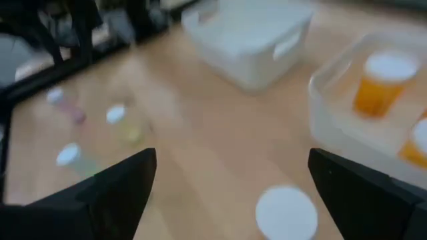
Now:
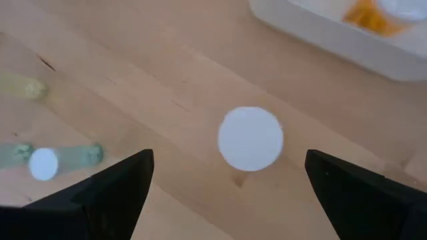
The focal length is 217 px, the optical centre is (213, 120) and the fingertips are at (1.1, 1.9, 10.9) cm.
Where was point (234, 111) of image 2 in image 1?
[273, 190]
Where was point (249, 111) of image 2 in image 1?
[286, 191]
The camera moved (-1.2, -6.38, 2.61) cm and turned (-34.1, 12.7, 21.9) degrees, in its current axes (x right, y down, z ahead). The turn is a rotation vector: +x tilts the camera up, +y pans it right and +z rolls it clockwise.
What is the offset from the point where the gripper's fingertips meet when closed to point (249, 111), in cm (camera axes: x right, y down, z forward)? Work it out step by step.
In image 1: (286, 191)
Lens distortion: small
With the camera's turn undone = (286, 191) rotated by (34.1, -12.7, -21.9) degrees = (232, 38)
Shift in y = 38 - 111 = -73 px
Pixels from centre = 38 - 120 = -82 px
Depth = (focal length * move down - pixels from centre * move ahead) / shift = (217 * (-6.38) - (-82) * 2.61) / (-73) = (-1384.46 - (-214.02)) / (-73) = -1170.44 / (-73) = 16.0 cm
Right of the camera = (x - centre x) * depth / focal length = (249 - 213) * 16.0 / 217 = 2.7 cm
Down from the camera = (y - centre y) * depth / focal length = (111 - 120) * 16.0 / 217 = -0.7 cm
Offset = (right, down, depth) - fingertips = (2.7, -0.7, 16.0) - (1.1, 1.9, 10.9) = (1.6, -2.6, 5.1) cm
Between the fingers? no
